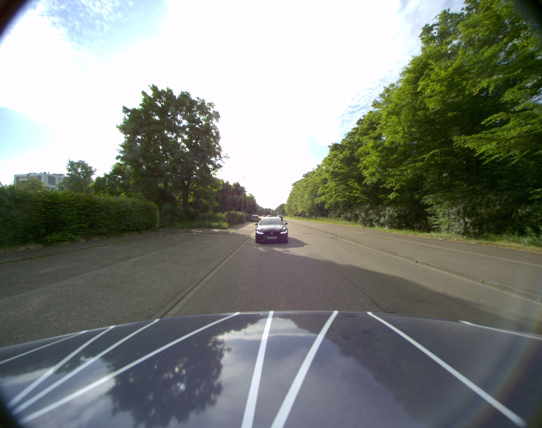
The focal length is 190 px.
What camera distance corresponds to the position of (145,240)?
1073 cm

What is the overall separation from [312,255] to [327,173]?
52.9ft

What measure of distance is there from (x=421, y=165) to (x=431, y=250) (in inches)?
206

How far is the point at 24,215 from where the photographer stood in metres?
6.85

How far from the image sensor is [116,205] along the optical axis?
417 inches

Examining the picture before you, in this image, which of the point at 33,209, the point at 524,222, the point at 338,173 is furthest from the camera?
the point at 338,173

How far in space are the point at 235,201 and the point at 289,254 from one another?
5594 centimetres

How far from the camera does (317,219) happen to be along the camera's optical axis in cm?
4589

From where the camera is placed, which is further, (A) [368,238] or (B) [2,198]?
(A) [368,238]

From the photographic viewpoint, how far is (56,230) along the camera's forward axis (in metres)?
7.92

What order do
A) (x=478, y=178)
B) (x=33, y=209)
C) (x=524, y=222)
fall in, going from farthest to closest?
(x=478, y=178) > (x=524, y=222) > (x=33, y=209)

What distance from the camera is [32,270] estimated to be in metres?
5.16

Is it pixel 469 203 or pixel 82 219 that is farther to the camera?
pixel 469 203

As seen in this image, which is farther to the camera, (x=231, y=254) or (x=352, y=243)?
(x=352, y=243)

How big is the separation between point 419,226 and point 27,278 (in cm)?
2072

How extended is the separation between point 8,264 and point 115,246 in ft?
10.4

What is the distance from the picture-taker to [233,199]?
63.0 m

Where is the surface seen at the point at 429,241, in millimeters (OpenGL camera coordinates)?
(9634, -1558, -11666)

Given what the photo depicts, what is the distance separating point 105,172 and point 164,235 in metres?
15.7

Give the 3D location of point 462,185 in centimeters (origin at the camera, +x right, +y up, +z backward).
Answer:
(1128, 183, -1129)

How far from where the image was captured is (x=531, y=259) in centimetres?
689

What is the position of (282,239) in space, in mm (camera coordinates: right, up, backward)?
(661, -1442, -11617)

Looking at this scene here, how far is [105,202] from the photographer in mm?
10104
